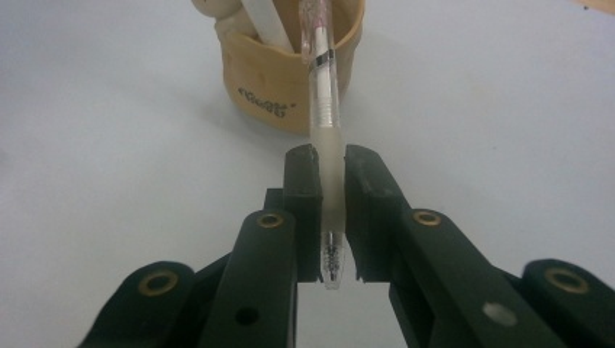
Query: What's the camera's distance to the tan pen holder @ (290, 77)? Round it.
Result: 16 cm
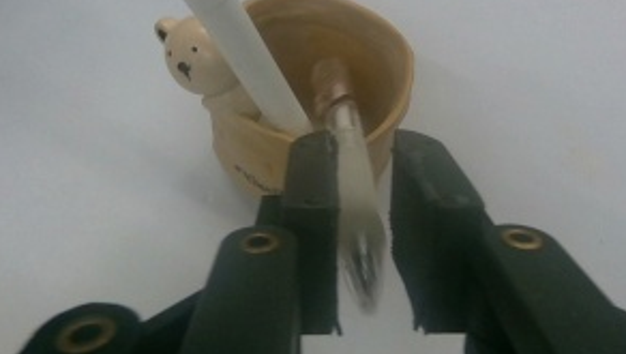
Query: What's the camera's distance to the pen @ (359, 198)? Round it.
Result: 11 cm
